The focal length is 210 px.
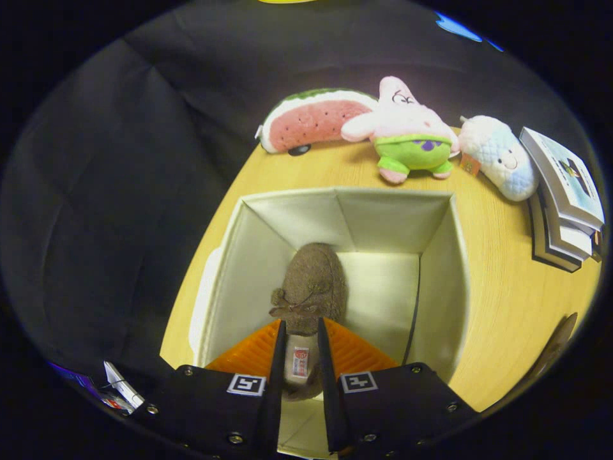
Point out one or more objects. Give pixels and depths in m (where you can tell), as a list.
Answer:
- open cream fabric storage box [445,256]: 0.151 m
- cloth wall [113,192]
- books [566,197]
- table [502,280]
- brown felt shoe [311,285]

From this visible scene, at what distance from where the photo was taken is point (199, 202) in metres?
0.811

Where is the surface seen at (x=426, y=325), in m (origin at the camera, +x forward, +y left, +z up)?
(0.174, -0.128, -0.114)

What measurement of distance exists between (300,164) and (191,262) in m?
0.363

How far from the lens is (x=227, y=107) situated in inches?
22.91

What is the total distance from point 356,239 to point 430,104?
0.461m

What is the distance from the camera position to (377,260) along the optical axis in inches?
11.32

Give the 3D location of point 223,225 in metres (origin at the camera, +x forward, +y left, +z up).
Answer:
(0.451, 0.189, 0.014)

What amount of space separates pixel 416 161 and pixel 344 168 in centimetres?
15.7

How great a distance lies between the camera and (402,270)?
0.267 metres

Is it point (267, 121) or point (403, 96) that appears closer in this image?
point (403, 96)

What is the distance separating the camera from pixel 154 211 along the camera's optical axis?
2.055 feet

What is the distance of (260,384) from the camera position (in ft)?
0.194

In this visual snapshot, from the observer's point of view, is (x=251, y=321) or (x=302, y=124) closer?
(x=251, y=321)

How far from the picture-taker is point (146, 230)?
60.1 cm

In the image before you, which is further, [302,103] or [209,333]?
[302,103]

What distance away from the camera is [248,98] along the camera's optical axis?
52.1 cm

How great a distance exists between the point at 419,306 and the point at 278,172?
42.0cm
